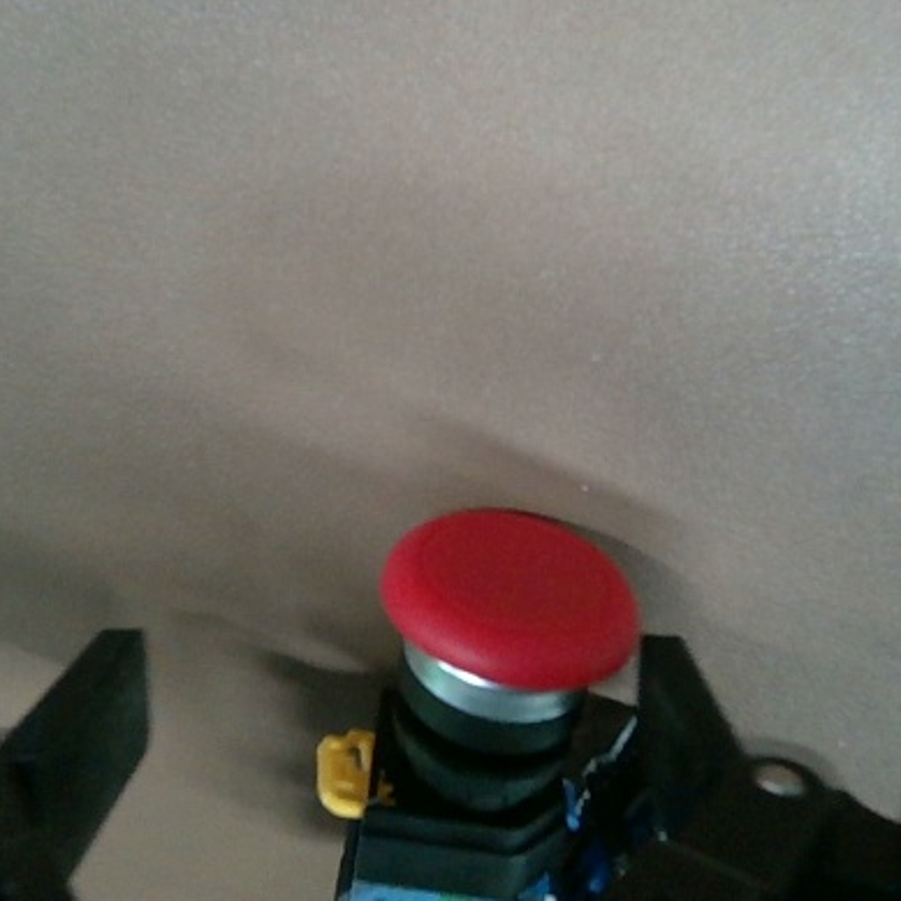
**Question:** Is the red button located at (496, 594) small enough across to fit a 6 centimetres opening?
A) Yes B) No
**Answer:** A

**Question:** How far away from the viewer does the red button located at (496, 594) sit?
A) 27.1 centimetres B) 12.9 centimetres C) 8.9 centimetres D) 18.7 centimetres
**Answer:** B

